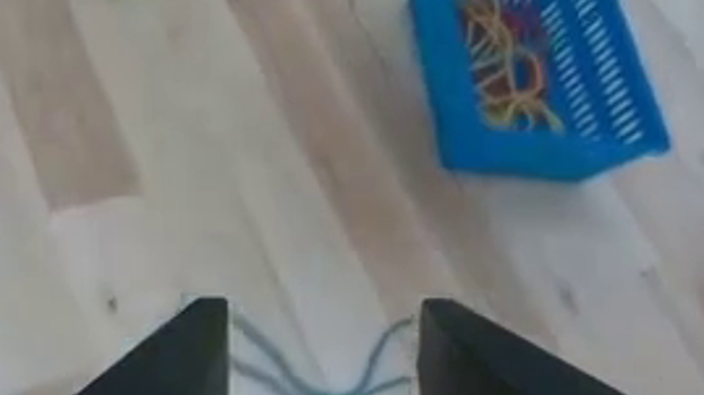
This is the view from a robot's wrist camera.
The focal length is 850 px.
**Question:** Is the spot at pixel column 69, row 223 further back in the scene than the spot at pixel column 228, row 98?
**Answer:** nope

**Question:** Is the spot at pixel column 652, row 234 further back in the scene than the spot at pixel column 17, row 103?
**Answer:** yep

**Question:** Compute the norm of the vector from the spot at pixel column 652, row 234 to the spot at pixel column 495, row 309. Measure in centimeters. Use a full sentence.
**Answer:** Between the spot at pixel column 652, row 234 and the spot at pixel column 495, row 309, the distance is 12.3 cm.

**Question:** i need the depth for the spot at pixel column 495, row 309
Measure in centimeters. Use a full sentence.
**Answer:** The picture puts the spot at pixel column 495, row 309 at a depth of 43.6 cm.

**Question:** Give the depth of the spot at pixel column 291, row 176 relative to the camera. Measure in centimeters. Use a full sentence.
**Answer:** The camera's distance to the spot at pixel column 291, row 176 comes out to 42.8 cm.

